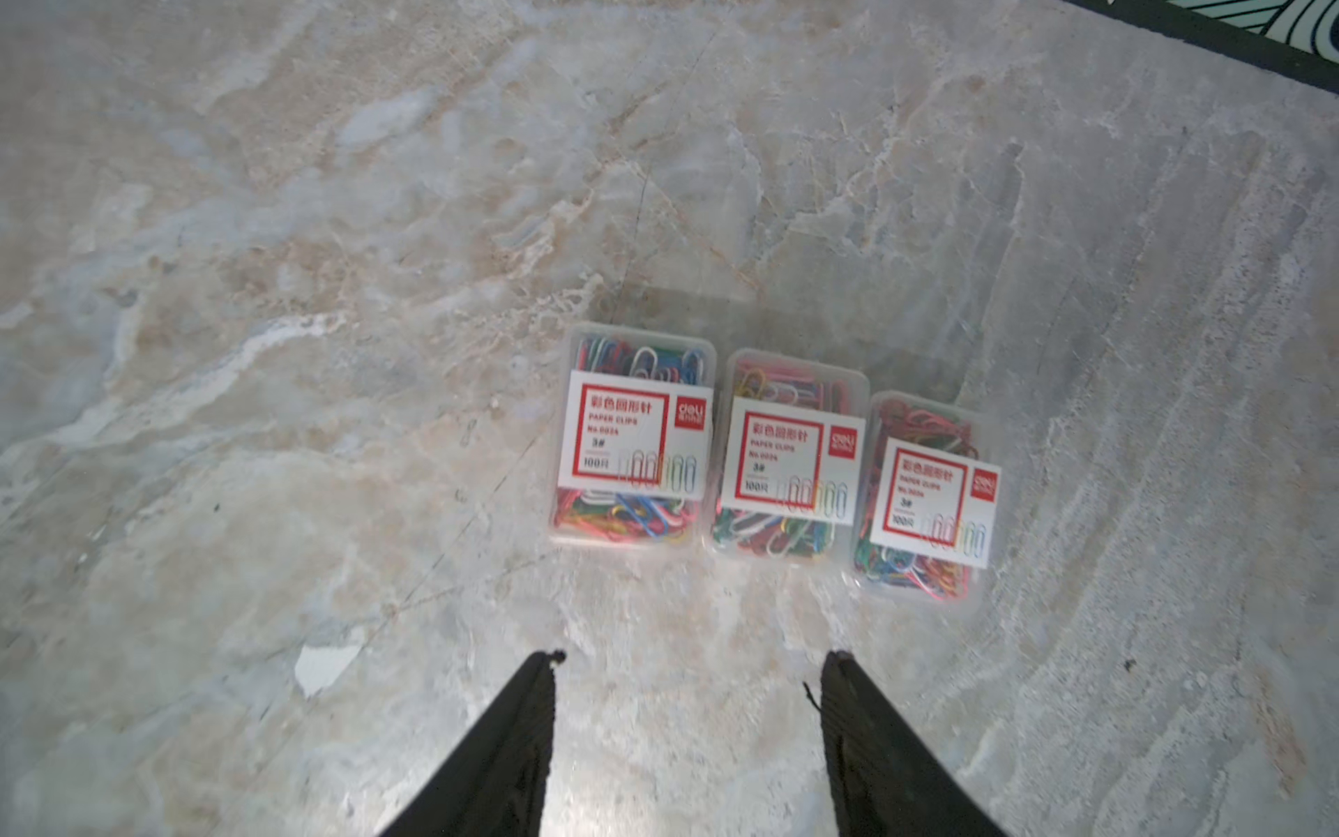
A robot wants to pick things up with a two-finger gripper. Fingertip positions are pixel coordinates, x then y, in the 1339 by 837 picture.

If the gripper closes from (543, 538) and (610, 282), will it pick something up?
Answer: No

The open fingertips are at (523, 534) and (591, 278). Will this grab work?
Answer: No

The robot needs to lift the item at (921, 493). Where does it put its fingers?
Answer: [[752, 581], [798, 335]]

